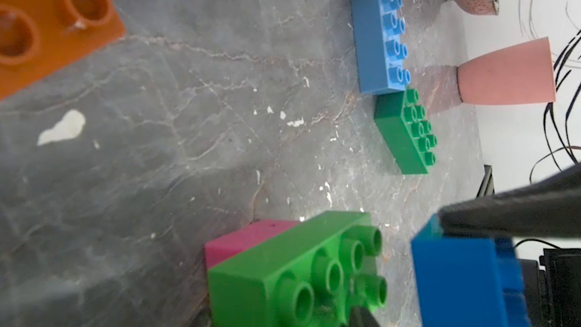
Input: Is the green brick near [260, 279] positioned less than 0.01 m from the arm's fingertips?
[A] Yes
[B] No
Output: [B]
